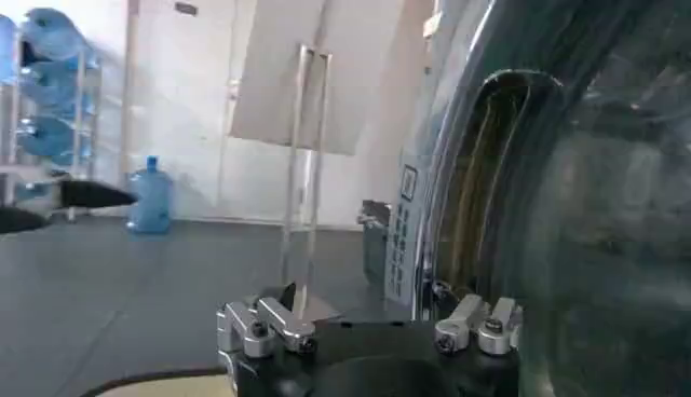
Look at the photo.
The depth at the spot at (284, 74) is 4 feet.
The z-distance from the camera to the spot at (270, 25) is 4 feet.
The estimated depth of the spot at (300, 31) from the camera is 4 feet.
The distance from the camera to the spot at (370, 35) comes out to 5 feet.
